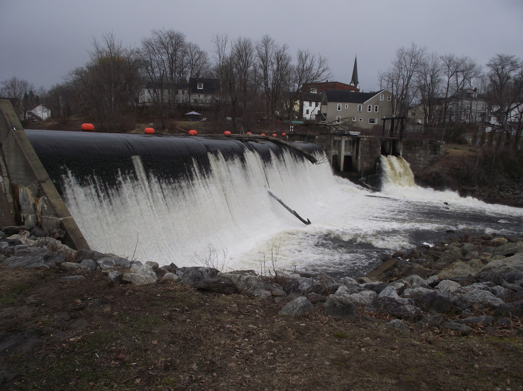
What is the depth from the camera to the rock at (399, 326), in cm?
409.4
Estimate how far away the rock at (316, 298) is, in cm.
485.5
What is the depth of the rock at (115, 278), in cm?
457.4
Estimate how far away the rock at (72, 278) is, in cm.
454.3
